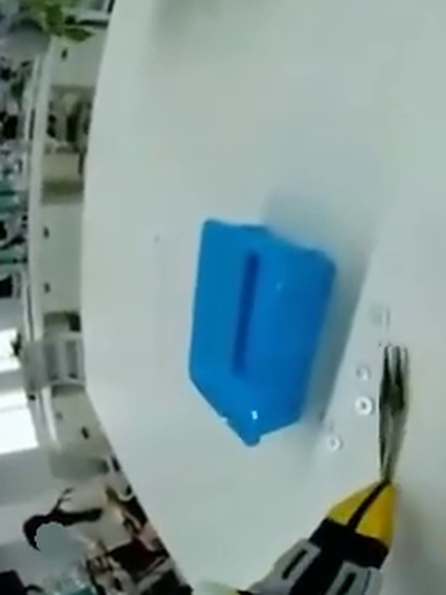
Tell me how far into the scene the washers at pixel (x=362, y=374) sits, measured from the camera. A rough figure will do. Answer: 0.28 meters
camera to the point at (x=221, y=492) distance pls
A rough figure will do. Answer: 0.51 meters
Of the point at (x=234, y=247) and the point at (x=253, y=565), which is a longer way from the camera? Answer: the point at (x=253, y=565)
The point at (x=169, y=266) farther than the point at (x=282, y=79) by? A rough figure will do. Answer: 0.24 meters
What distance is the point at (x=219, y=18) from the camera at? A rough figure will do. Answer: 0.41 meters
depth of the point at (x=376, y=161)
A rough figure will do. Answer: 0.25 meters
